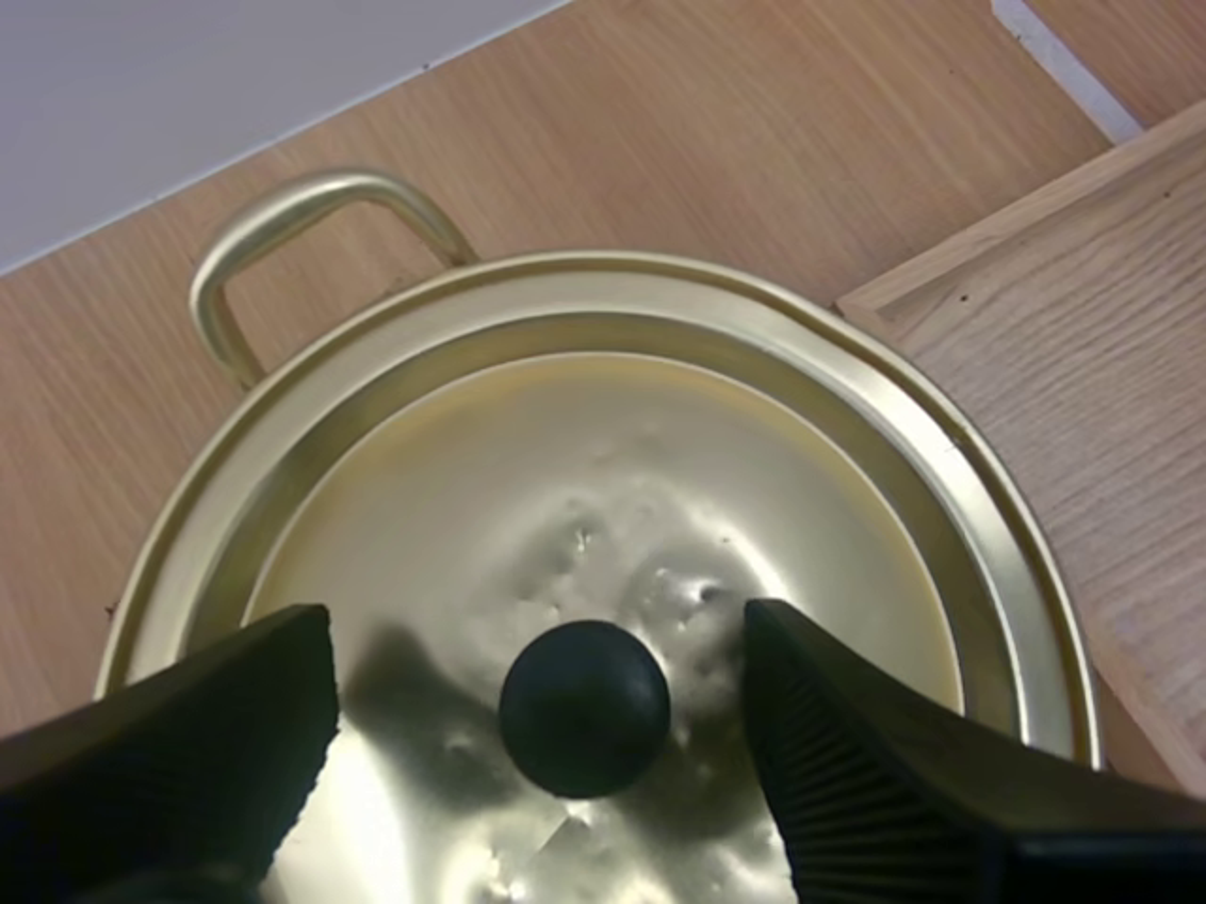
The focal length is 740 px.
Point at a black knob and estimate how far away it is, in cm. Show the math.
Location: (586, 707)
Edge pixels: (522, 772), (646, 648)
Span in the image = √((646 - 522)² + (772 - 648)²) = 175 px
Real span ≈ 2.7 cm
Depth = focal length × real span / span in the image = 740 × 2.7 / 175 = 11.4 cm
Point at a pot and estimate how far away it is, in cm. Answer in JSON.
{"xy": [980, 547], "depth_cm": 13.1}
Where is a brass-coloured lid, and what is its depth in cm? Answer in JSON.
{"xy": [568, 473], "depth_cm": 13.9}
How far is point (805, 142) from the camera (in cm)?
24.0
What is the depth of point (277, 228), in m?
0.132
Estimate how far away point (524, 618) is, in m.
0.129
